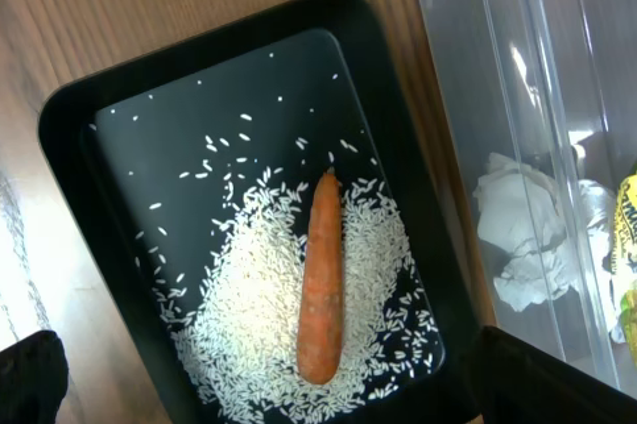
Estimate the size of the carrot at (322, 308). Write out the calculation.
Actual size ≈ 12.9 cm
Opposite edges: (316, 383), (333, 174)
Size in the image = √((333 - 316)² + (383 - 174)²) = 210 px
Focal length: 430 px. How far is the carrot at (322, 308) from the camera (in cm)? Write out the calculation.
Distance from the camera = focal length × actual size / size in the image = 430 × 12.9 / 210 = 26.4 cm
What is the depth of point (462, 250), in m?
0.296
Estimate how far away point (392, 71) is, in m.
0.235
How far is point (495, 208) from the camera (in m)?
0.272
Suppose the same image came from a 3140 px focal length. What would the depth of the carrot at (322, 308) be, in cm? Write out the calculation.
Distance from the camera = focal length × actual size / size in the image = 3140 × 12.9 / 210 = 192.9 cm
